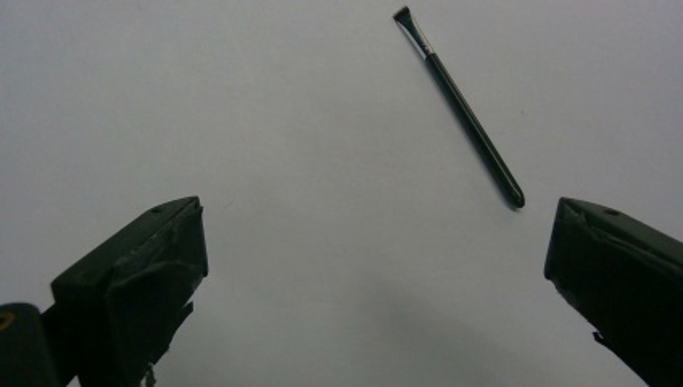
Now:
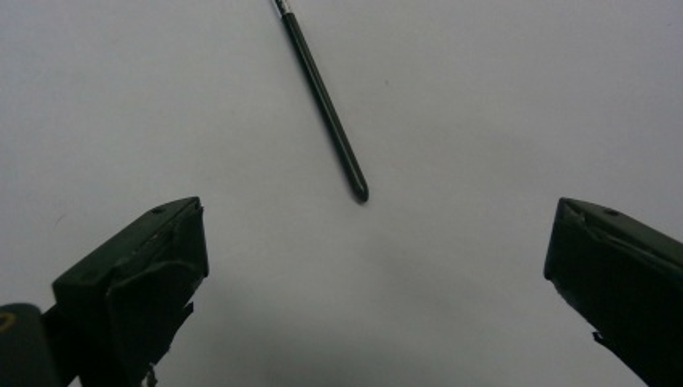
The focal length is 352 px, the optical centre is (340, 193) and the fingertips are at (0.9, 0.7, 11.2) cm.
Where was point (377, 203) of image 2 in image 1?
[530, 210]
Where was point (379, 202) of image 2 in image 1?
[532, 209]
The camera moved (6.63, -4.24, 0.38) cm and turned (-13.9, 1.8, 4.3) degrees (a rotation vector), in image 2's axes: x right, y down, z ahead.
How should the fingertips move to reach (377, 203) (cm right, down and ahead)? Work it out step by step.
Same point in image 1: (530, 210)
Lens distortion: small
With the camera's turn undone = (530, 210) rotated by (13.9, -1.8, -4.3) degrees = (518, 110)
Shift in x = 518 - 377 = 141 px
Pixels from centre = 518 - 340 = 178 px
Depth = (focal length * move right - pixels from centre * move ahead) / shift = (352 * 6.63 - 178 * 0.38) / 141 = (2333.76 - 67.64) / 141 = 2266.12 / 141 = 16.1 cm
Right of the camera = (x - centre x) * depth / focal length = (377 - 340) * 16.1 / 352 = 1.7 cm
Down from the camera = (y - centre y) * depth / focal length = (203 - 193) * 16.1 / 352 = 0.5 cm
Offset = (right, down, depth) - fingertips = (1.7, 0.5, 16.1) - (0.9, 0.7, 11.2) = (0.8, -0.2, 4.9) cm
Between the fingers? no
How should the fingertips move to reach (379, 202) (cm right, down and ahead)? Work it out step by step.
Same point in image 1: (532, 209)
Lens distortion: small
With the camera's turn undone = (532, 209) rotated by (13.9, -1.8, -4.3) degrees = (520, 109)
Shift in x = 520 - 379 = 141 px
Pixels from centre = 520 - 340 = 180 px
Depth = (focal length * move right - pixels from centre * move ahead) / shift = (352 * 6.63 - 180 * 0.38) / 141 = (2333.76 - 68.4) / 141 = 2265.36 / 141 = 16.1 cm
Right of the camera = (x - centre x) * depth / focal length = (379 - 340) * 16.1 / 352 = 1.8 cm
Down from the camera = (y - centre y) * depth / focal length = (202 - 193) * 16.1 / 352 = 0.4 cm
Offset = (right, down, depth) - fingertips = (1.8, 0.4, 16.1) - (0.9, 0.7, 11.2) = (0.9, -0.3, 4.9) cm
Between the fingers? no
